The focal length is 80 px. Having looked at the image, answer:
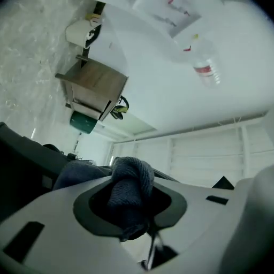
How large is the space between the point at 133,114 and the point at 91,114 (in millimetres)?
1086

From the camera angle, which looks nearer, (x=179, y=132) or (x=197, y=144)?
(x=197, y=144)

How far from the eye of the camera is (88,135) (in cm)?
525.5

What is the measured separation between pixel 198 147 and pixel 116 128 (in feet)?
10.23

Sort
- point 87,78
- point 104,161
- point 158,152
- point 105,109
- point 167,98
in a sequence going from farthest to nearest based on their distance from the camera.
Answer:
point 104,161, point 158,152, point 167,98, point 105,109, point 87,78

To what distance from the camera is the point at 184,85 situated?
100.8cm

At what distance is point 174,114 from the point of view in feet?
5.71

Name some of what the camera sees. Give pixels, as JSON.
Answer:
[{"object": "bunched blue cloth", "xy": [129, 180]}, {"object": "dark office chair", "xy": [7, 160]}]

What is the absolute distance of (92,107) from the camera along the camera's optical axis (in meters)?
1.04

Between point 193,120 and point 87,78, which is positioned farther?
point 193,120

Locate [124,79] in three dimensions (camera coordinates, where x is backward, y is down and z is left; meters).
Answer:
(-0.945, -0.778, 0.155)

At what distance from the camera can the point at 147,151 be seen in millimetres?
3447

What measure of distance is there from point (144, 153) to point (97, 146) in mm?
3804

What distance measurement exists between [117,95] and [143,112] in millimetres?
1110

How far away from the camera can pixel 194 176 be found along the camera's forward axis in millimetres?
1721

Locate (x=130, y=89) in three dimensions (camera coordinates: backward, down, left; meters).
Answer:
(-1.315, -0.833, 0.096)

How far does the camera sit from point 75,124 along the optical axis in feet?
5.86

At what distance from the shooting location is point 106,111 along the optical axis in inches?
42.01
